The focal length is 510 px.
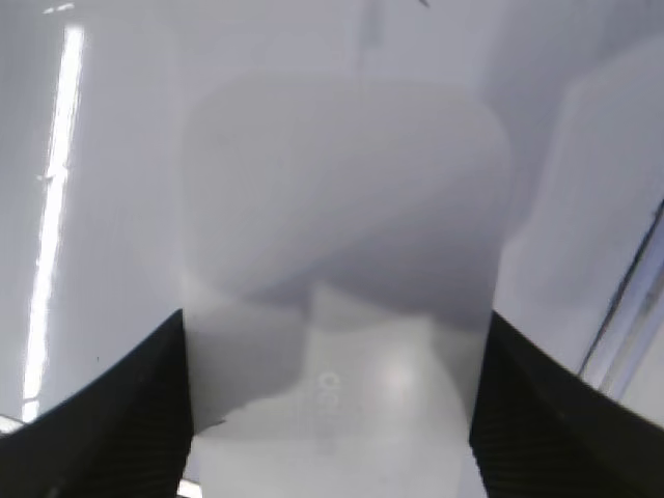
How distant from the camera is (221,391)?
0.353ft

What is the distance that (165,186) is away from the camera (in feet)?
0.760

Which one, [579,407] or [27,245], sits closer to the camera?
[579,407]

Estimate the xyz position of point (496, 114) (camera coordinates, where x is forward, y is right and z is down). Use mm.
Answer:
(199, 63, -45)

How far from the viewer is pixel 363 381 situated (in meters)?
0.106

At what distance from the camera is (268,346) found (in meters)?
0.104

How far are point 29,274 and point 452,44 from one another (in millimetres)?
222

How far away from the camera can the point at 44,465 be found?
63mm

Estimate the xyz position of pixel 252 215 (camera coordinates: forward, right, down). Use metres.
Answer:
(0.097, -0.016, -0.003)

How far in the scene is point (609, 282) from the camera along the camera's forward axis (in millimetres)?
214

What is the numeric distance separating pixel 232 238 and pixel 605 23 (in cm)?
16.6

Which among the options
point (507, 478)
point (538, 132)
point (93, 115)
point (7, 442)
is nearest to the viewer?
point (7, 442)

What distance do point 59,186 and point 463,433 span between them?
0.694ft

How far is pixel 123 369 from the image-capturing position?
0.291 feet

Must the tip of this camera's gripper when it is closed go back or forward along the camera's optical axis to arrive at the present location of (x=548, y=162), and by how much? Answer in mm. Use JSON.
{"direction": "forward", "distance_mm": 78}

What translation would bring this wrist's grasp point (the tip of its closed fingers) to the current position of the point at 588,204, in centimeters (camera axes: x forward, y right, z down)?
(7.9, 10.0, -3.5)

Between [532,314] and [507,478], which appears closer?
[507,478]

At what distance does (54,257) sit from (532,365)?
0.231m

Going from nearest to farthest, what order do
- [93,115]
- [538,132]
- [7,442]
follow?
[7,442]
[538,132]
[93,115]

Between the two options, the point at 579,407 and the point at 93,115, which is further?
the point at 93,115

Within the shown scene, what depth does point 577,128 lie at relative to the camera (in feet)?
0.633

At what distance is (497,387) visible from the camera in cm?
9.6

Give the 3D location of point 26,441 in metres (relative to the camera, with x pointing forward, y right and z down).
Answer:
(0.069, -0.041, 0.028)

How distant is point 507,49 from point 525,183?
5.2 cm

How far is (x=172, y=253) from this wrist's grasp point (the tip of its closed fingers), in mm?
140

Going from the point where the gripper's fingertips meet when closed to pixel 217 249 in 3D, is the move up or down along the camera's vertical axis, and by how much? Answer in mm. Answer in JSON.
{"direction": "up", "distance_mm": 22}

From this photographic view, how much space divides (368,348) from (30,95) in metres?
0.210
